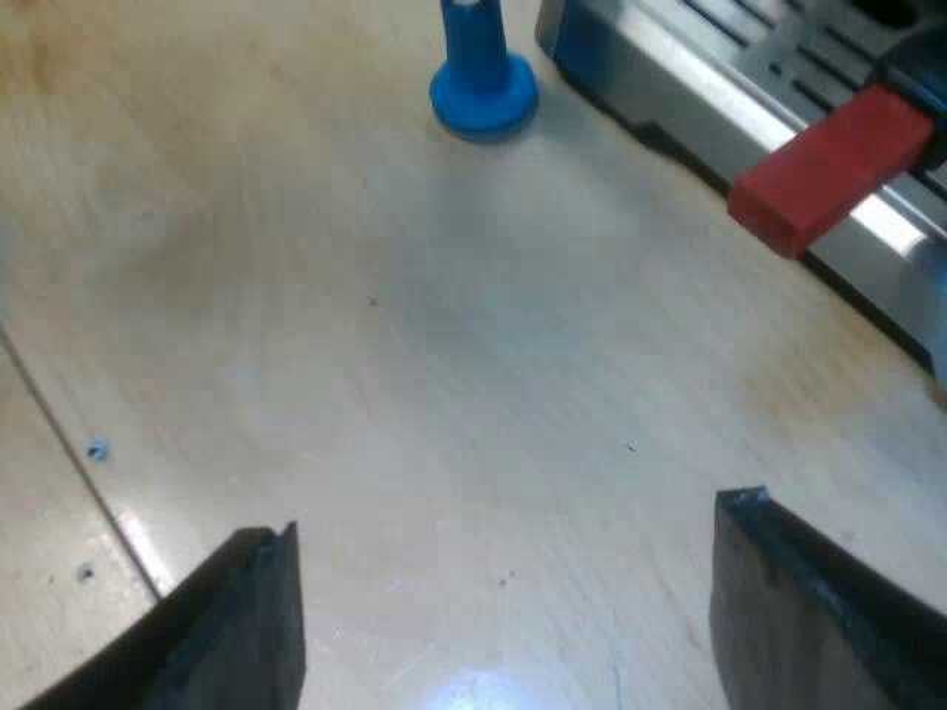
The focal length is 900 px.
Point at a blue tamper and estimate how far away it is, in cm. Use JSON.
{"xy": [483, 76], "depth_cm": 41.1}
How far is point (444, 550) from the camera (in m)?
0.346
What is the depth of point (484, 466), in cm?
36.0
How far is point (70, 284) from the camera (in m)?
0.416
